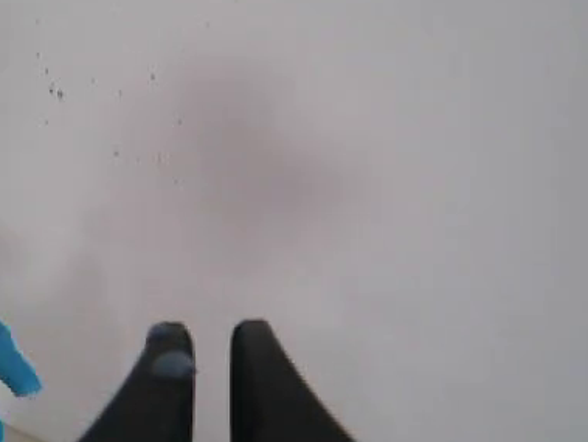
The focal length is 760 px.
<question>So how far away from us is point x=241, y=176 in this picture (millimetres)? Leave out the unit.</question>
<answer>557</answer>
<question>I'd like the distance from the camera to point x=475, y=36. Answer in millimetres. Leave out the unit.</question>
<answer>478</answer>
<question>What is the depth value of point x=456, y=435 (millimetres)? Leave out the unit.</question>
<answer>546</answer>
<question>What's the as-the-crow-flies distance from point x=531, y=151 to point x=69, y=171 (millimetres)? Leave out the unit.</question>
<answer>363</answer>
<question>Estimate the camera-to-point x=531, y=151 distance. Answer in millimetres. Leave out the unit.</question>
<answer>477</answer>
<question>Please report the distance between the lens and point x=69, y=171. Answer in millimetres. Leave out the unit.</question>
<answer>627</answer>
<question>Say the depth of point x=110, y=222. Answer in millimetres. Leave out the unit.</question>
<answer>621</answer>
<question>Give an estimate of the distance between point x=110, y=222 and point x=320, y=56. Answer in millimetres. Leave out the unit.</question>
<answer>229</answer>
